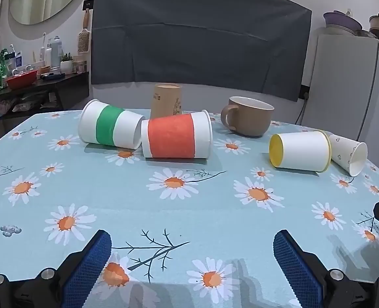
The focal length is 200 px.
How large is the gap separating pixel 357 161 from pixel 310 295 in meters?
0.42

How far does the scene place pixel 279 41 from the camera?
909 mm

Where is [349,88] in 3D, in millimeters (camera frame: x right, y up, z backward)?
(771, 346, -721)

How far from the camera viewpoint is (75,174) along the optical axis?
0.763 feet

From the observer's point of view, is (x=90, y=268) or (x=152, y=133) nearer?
(x=90, y=268)

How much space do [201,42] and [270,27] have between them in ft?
1.28

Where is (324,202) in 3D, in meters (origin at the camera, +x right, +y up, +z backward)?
(0.190, -0.063, -0.234)

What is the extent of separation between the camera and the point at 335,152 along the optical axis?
1.143 ft

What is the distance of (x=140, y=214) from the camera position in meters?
0.19

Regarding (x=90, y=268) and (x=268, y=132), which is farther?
(x=268, y=132)

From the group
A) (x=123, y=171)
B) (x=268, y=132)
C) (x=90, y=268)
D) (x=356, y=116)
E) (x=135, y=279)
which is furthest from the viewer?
(x=356, y=116)

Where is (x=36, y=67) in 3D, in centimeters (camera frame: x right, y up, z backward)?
(-81.7, 49.7, -78.6)

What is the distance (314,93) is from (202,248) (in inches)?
47.42

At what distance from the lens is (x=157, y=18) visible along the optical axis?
817 mm

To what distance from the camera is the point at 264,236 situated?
0.579 ft

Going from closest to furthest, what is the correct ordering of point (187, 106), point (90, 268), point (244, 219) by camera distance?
1. point (90, 268)
2. point (244, 219)
3. point (187, 106)

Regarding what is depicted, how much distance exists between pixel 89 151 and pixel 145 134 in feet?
0.35

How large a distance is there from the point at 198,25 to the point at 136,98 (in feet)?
1.60

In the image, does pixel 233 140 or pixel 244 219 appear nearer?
pixel 244 219

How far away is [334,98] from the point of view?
33.05 inches

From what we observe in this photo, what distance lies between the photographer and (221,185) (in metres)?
0.25

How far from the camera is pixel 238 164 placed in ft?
0.98

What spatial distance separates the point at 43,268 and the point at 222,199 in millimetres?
196
